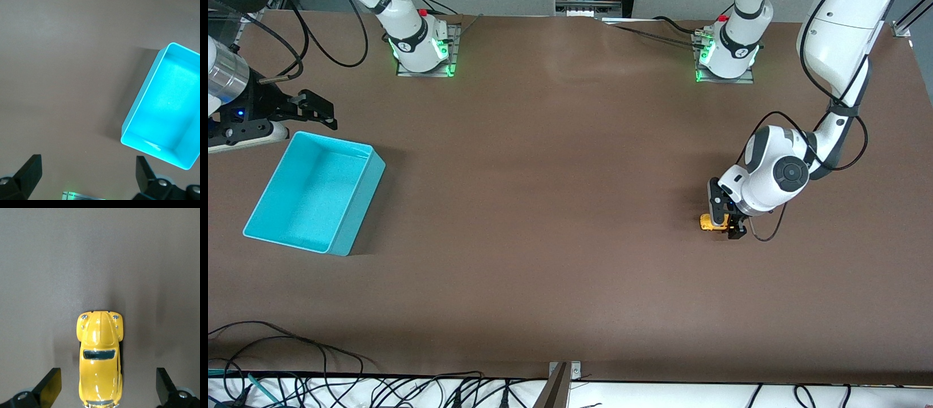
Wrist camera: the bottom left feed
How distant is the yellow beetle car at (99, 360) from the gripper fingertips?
About 2.3 centimetres.
